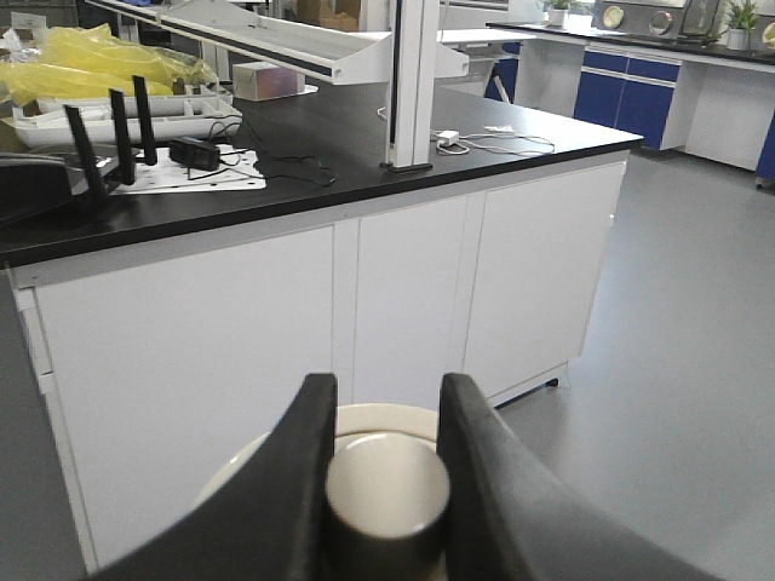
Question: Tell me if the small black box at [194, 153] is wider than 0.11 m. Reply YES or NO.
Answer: NO

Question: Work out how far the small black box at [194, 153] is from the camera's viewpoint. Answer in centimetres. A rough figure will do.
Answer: 113 cm

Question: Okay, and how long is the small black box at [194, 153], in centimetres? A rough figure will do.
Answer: 10 cm

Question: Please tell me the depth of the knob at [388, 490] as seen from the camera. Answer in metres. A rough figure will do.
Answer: 0.09 m

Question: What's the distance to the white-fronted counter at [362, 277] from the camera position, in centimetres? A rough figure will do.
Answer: 123 cm

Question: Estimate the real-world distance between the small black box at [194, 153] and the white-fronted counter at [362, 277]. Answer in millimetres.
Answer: 404 mm

